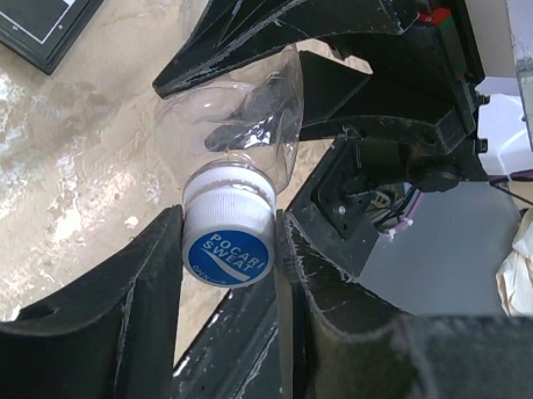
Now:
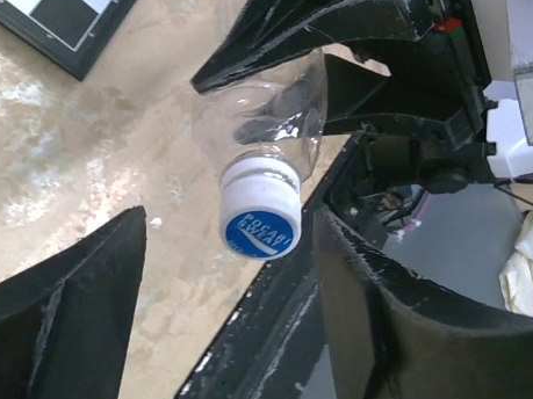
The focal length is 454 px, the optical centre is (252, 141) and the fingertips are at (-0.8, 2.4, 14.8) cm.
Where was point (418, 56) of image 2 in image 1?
[403, 51]
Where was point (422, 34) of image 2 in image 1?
[406, 26]
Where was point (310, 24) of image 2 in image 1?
[280, 18]
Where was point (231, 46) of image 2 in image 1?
[196, 45]
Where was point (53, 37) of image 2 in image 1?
[19, 29]
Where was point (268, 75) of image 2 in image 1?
[237, 75]
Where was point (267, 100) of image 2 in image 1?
[236, 102]
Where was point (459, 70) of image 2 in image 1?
[449, 66]
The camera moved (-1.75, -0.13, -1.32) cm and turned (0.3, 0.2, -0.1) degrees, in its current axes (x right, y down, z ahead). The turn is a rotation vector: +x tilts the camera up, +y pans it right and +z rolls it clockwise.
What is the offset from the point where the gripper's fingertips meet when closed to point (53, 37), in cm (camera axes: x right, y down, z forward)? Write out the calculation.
Match in image 1: (19, 29)
Lens distortion: small
Without the rotation = (19, 29) rotated by (-0.3, -0.2, 0.1) degrees = (17, 31)
Shift in x = 17 − 53 = -36 px
Pixels from centre = 17 − 252 = -235 px
Depth = (focal length × move right − pixels from centre × move ahead) / shift = (454 × (-1.75) − (-235) × (-1.32)) / (-36) = (-794.5 − 310.2) / (-36) = -1104.7 / (-36) = 30.7 cm
Right of the camera = (x − centre x) × depth / focal length = (53 − 252) × 30.7 / 454 = -13.5 cm
Down from the camera = (y − centre y) × depth / focal length = (37 − 141) × 30.7 / 454 = -7.0 cm
From the fingertips = (right, down, depth) − fingertips = (-13.5, -7.0, 30.7) − (-0.8, 2.4, 14.8) = (-12.7, -9.4, 15.9) cm
Between the fingers? no
